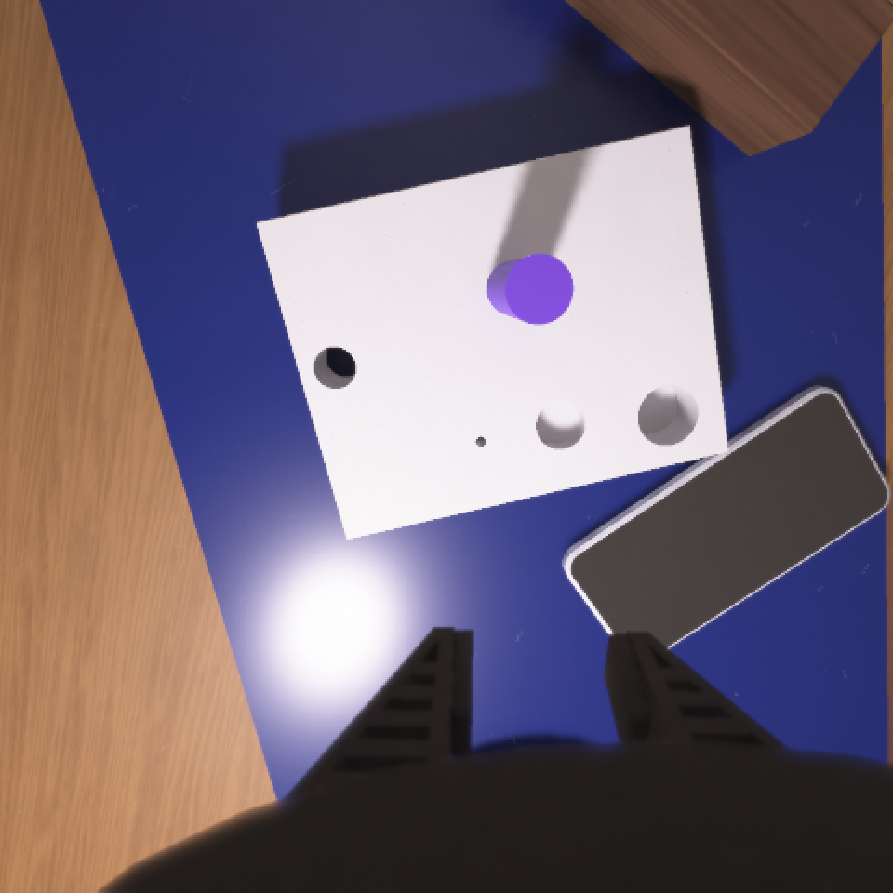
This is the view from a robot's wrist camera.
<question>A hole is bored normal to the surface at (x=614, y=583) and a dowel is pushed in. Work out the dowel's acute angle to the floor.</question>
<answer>90 deg</answer>
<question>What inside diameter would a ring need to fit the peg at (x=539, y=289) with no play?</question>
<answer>0.8 inches</answer>
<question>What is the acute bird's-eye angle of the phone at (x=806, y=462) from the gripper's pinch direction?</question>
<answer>36 deg</answer>
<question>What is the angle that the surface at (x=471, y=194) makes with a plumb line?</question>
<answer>90 deg</answer>
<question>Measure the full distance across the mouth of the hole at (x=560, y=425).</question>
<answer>0.8 inches</answer>
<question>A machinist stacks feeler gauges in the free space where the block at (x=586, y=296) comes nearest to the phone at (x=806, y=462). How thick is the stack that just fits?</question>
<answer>0.5 inches</answer>
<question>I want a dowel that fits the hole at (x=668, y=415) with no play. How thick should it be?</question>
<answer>0.9 inches</answer>
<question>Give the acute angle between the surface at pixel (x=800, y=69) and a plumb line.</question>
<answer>90 deg</answer>
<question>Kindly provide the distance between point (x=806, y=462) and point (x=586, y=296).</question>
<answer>5.2 inches</answer>
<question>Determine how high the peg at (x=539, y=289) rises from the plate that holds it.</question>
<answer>2.1 inches</answer>
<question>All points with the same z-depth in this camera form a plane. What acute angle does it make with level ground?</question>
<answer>14 deg</answer>
